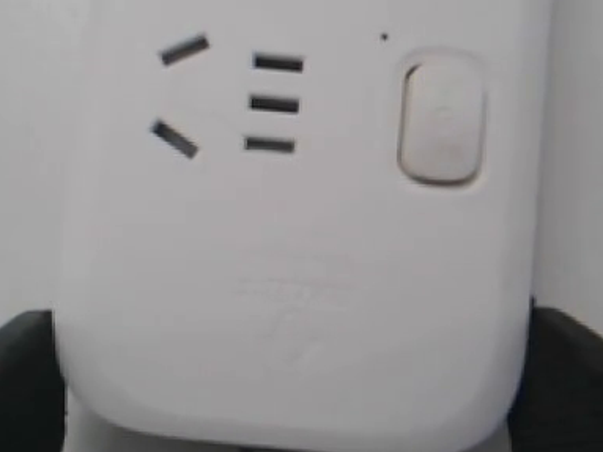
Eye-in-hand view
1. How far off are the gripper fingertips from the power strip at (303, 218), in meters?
0.030 m
